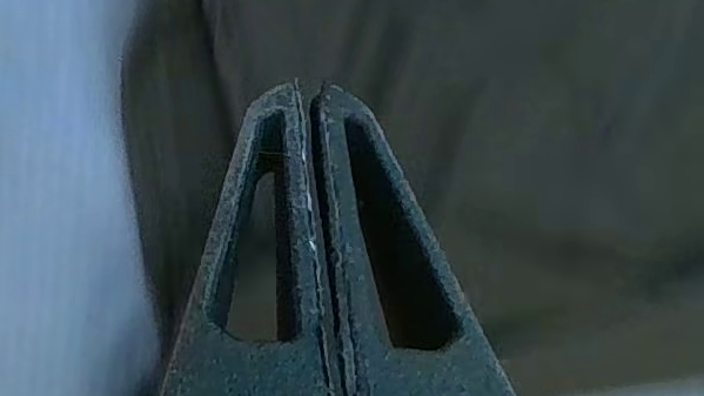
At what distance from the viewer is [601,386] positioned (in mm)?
369

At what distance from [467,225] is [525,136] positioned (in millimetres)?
48

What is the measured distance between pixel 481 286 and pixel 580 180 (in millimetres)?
73

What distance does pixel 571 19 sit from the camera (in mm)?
358

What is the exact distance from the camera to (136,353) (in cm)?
32.0

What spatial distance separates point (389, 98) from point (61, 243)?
14.7cm

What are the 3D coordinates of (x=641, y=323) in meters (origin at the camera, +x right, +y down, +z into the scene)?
(0.126, 0.055, 0.370)

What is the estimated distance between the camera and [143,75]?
29.8cm

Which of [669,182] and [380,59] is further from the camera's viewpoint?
[669,182]

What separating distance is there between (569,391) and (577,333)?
0.026 m

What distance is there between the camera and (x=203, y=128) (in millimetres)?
304

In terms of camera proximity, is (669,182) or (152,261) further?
(669,182)

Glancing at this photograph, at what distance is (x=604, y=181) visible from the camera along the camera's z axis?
381mm

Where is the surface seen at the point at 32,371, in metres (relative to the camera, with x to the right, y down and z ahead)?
(-0.131, 0.072, 0.306)

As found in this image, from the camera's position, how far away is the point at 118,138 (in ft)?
0.995

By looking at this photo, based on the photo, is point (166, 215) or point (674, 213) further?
point (674, 213)

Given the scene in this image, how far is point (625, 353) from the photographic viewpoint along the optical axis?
1.212 feet

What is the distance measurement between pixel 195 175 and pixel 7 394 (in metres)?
0.120

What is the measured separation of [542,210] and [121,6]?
0.207 meters

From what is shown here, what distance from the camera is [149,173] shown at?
303mm

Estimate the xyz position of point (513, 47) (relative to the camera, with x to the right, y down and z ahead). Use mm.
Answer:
(69, -66, 347)
